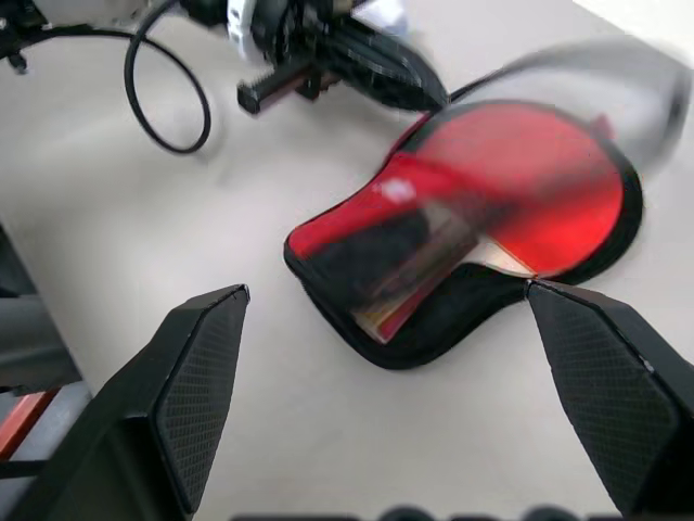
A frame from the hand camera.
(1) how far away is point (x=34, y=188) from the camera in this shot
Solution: Somewhere near 314 mm.
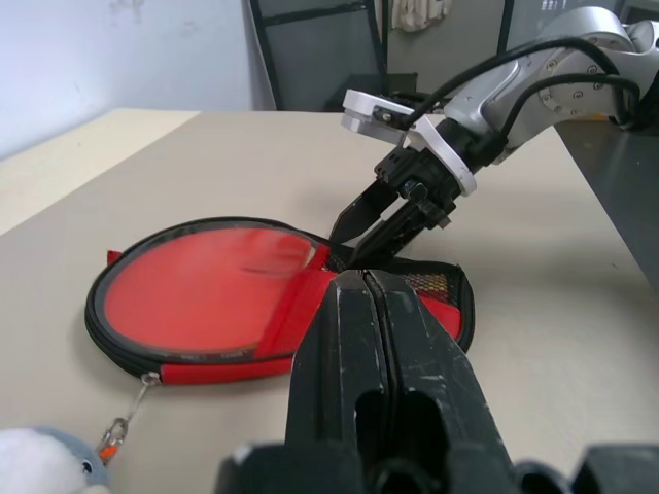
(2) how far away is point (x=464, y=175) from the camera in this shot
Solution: Somewhere near 268 mm.
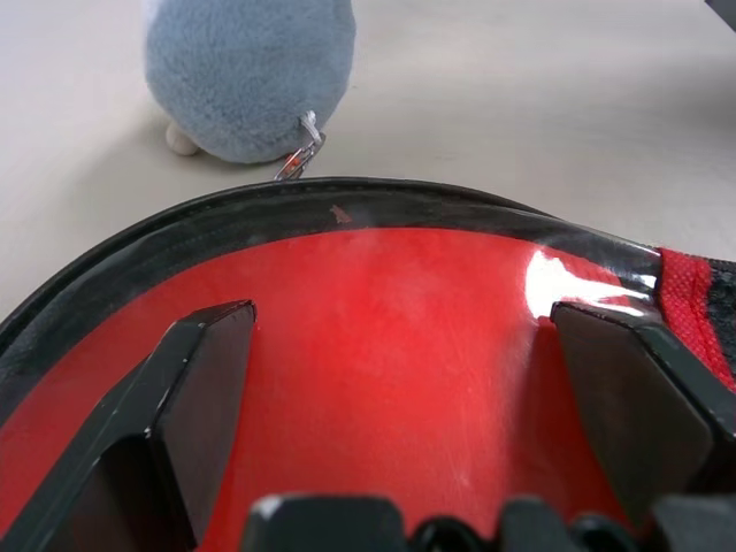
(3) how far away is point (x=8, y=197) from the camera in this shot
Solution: Somewhere near 162 mm.
